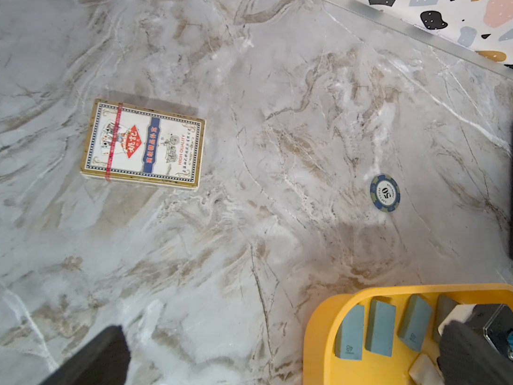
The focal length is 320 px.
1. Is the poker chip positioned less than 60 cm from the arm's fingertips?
Yep.
